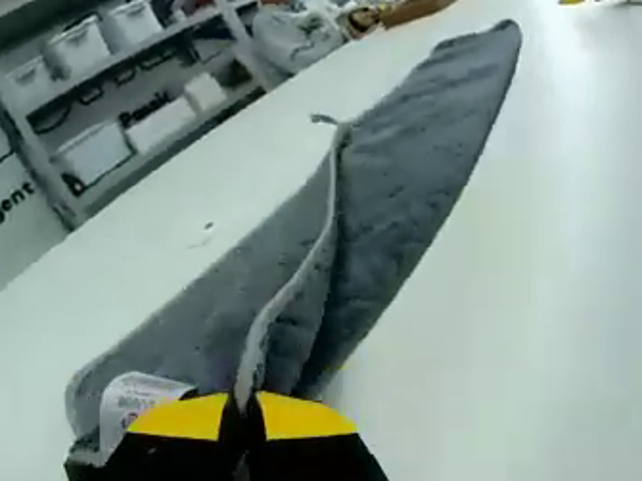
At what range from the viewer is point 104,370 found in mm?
251

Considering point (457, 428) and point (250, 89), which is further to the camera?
point (250, 89)

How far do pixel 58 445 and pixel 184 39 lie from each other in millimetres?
3148

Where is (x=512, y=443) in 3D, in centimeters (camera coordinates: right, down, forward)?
(7.2, 7.2, 12.1)

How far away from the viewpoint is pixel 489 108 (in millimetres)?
348

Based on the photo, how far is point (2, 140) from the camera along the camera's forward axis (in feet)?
6.083

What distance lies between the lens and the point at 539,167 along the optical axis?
0.248 meters

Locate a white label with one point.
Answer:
[129,397]

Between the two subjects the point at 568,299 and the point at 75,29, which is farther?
the point at 75,29

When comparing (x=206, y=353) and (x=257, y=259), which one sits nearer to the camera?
(x=206, y=353)

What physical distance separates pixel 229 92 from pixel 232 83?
0.501ft

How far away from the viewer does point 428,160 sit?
31.8cm

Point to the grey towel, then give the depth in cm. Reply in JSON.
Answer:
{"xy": [393, 169], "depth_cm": 32.8}

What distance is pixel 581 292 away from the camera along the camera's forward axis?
0.517 feet

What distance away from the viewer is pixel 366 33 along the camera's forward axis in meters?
1.450

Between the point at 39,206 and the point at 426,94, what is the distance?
2454 mm

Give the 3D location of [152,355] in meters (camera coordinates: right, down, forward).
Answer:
(-0.109, 0.079, 0.247)

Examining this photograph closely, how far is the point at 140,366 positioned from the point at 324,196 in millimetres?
201

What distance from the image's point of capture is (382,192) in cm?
30.4

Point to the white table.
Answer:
(612, 311)
